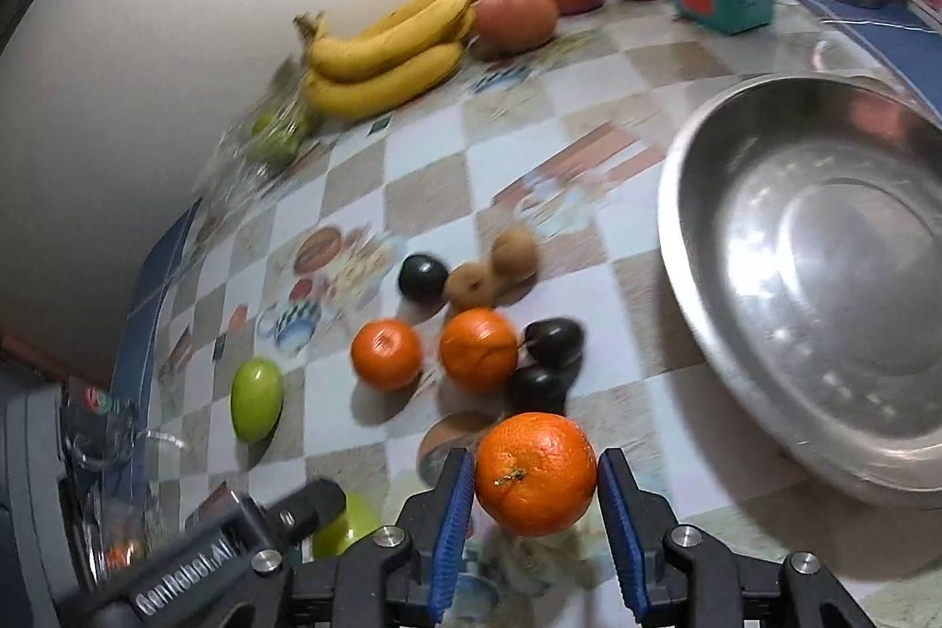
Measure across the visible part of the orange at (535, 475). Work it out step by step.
Real size ≈ 3.9 cm
Edges: (535, 412), (535, 536)
Apparent size = 536 − 412 = 124 px
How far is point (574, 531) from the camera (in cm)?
17.0
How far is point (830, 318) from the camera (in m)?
0.157
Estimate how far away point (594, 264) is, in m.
0.205
